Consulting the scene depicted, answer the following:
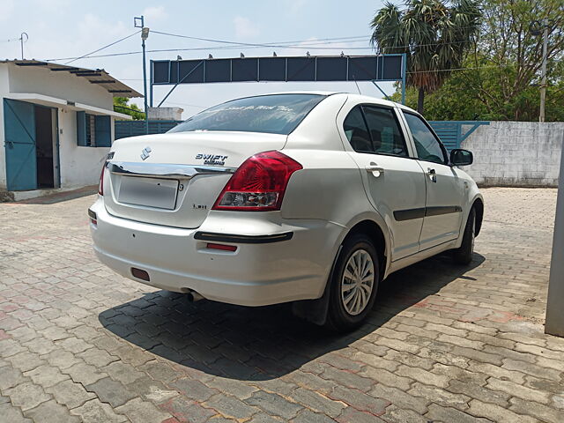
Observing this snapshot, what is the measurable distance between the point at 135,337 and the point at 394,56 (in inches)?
713

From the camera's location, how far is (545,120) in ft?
93.6

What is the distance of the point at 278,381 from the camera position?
8.69ft

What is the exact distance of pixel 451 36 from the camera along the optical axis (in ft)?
67.1

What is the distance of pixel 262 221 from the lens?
8.54 feet

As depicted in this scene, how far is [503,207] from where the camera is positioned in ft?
38.1

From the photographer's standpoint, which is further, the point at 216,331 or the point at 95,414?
the point at 216,331

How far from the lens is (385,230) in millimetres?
3463

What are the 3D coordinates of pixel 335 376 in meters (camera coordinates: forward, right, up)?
(2.69, 0.31, -0.95)

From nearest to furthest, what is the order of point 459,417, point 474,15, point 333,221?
point 459,417 → point 333,221 → point 474,15

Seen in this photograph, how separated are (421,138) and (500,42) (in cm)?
2645

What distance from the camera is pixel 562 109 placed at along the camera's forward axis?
1093 inches

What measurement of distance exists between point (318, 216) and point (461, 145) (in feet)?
46.4

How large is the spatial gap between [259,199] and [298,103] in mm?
1109

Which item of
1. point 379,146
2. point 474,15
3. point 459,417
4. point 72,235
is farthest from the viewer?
point 474,15

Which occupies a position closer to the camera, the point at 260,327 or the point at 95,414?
the point at 95,414

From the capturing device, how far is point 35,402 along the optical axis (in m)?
2.44

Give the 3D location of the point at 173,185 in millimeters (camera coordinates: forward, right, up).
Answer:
(2883, -671, 160)

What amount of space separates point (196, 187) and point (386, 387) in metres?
1.57

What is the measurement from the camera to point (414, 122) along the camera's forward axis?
14.5ft

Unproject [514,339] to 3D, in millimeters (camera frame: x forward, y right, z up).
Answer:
(3180, 1580, -872)

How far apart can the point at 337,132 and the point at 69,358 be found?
2.29m

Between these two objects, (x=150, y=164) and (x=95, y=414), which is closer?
(x=95, y=414)
